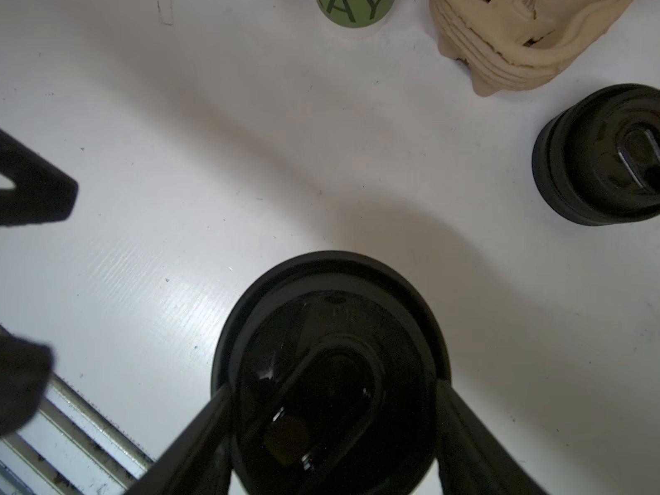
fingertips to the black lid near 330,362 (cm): 1.3
